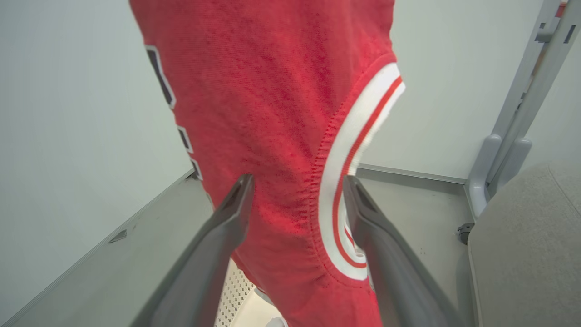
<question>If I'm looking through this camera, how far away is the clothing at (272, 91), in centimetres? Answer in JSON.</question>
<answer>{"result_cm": 10.3}</answer>
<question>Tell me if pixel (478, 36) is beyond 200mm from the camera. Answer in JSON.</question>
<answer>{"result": true}</answer>
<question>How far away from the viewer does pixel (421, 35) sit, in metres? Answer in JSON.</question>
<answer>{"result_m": 0.515}</answer>
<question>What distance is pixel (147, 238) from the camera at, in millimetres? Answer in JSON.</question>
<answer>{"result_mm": 681}</answer>
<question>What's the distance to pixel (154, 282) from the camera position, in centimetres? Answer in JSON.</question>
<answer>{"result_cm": 54.9}</answer>
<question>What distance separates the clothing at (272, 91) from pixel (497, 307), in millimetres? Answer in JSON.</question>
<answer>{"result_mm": 429}</answer>
